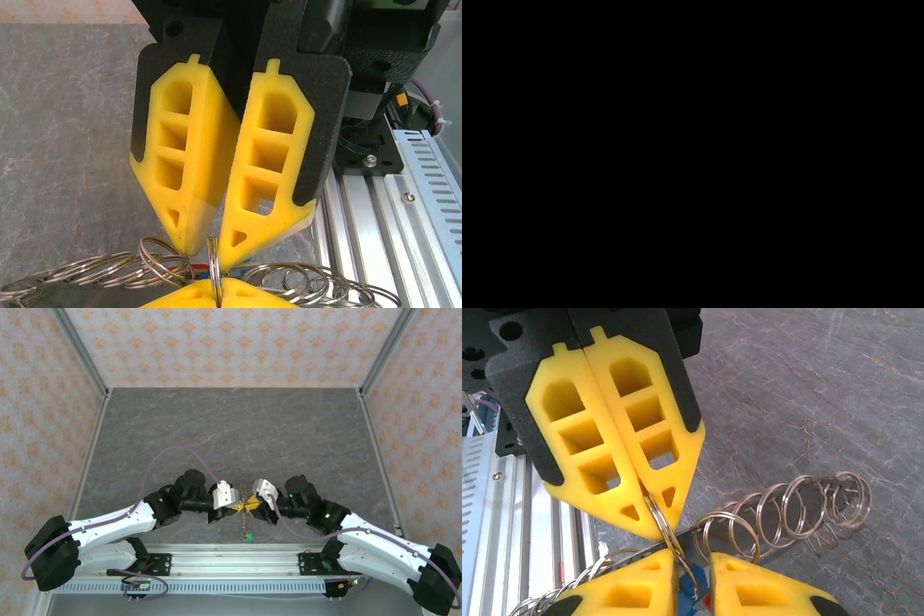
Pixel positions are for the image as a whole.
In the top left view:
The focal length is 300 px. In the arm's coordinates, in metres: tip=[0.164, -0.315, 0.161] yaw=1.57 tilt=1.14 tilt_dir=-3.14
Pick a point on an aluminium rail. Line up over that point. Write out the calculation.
Aluminium rail: at (401, 205)
Spot straight below the gripper: (218, 293)
Offset right in the picture ≈ 0.173 m
Offset up in the picture ≈ 0.135 m
Picture right, in the arm's axes = (cos(yaw), sin(yaw)) = (cos(1.57), sin(1.57)) = (0.001, 1.000)
Picture up, in the arm's axes = (-sin(yaw), cos(yaw)) = (-1.000, 0.001)
Move = offset right × picture right + offset up × picture up = 0.173 × (0.001, 1.000) + 0.135 × (-1.000, 0.001) = (-0.135, 0.173) m
Target = tip + move = (0.164, -0.315) + (-0.135, 0.173) = (0.029, -0.142) m
Length of the move = √((-0.135)² + 0.173²) = 0.219 m
Lined up to begin with (within 0.02 m)? 0.219 ≥ 0.02, so no
